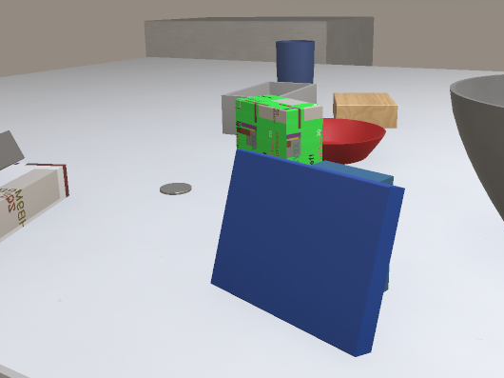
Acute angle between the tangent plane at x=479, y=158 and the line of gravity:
24 degrees
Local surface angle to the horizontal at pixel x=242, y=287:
73 degrees
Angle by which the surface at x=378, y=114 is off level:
90 degrees
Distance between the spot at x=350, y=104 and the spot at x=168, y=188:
285 millimetres
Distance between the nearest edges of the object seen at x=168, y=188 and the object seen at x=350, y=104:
255 millimetres
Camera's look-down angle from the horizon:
19 degrees
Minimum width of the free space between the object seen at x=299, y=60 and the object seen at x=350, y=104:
114 millimetres
